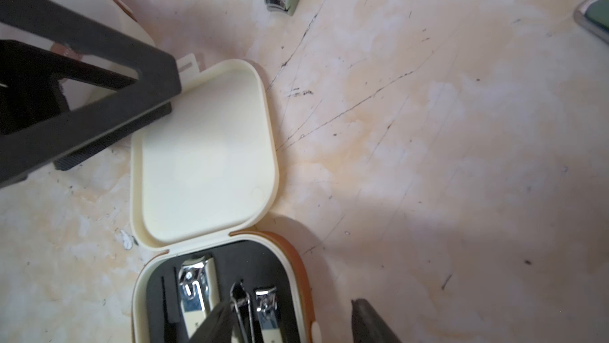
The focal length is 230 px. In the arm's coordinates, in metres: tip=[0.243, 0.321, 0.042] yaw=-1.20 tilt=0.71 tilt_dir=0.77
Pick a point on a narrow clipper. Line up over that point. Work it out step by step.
Narrow clipper: pixel (270, 315)
Going straight down, the gripper lands at: (301, 307)
Offset right in the image ≈ -0.017 m
Offset up in the image ≈ -0.005 m
Image right, in the arm's axes = (cos(yaw), sin(yaw)) = (cos(-1.20), sin(-1.20)) = (0.362, -0.932)
Image up, in the arm's axes = (-sin(yaw), cos(yaw)) = (0.932, 0.362)
Move = offset right × image right + offset up × image up = -0.017 × (0.362, -0.932) + (-0.005) × (0.932, 0.362) = (-0.011, 0.014) m
Target = tip + move = (0.243, 0.321) + (-0.011, 0.014) = (0.232, 0.335) m
Distance to move = √((-0.011)² + 0.014²) = 0.018 m
Already lined up (within 0.02 m)? 0.018 < 0.02, so yes
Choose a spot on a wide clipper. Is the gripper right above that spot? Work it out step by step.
Wide clipper: pixel (196, 291)
Going straight down, the gripper lands at: (301, 307)
Offset right in the image ≈ -0.061 m
Offset up in the image ≈ 0.004 m
Image right, in the arm's axes = (cos(yaw), sin(yaw)) = (cos(-1.20), sin(-1.20)) = (0.362, -0.932)
Image up, in the arm's axes = (-sin(yaw), cos(yaw)) = (0.932, 0.362)
Move = offset right × image right + offset up × image up = -0.061 × (0.362, -0.932) + 0.004 × (0.932, 0.362) = (-0.018, 0.058) m
Target = tip + move = (0.243, 0.321) + (-0.018, 0.058) = (0.225, 0.379) m
Distance to move = √((-0.018)² + 0.058²) = 0.061 m
Lined up (within 0.02 m)? 0.061 ≥ 0.02, so no
